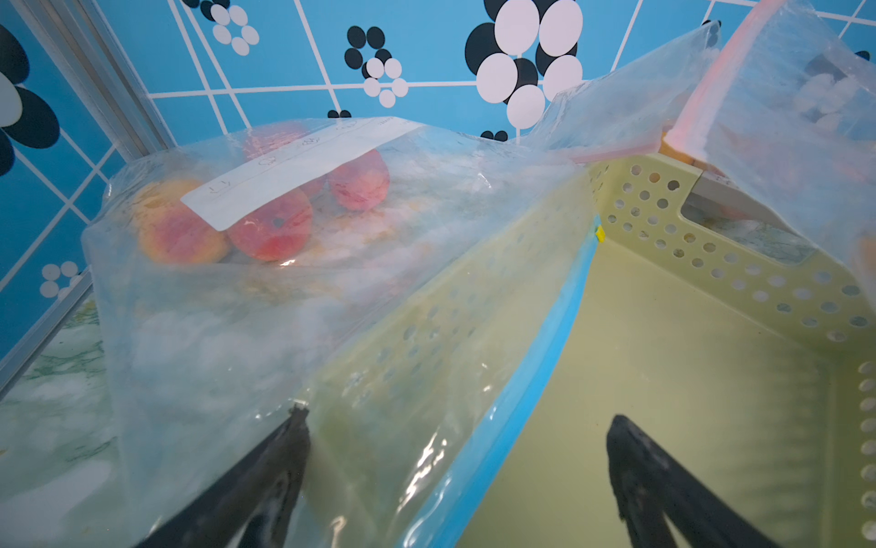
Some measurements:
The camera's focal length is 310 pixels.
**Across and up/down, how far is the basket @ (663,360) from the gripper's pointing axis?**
right: 15.1 centimetres; down: 7.3 centimetres

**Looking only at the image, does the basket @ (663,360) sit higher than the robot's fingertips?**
yes

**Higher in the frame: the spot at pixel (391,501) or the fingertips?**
the fingertips

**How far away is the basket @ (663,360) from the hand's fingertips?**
19.6 centimetres

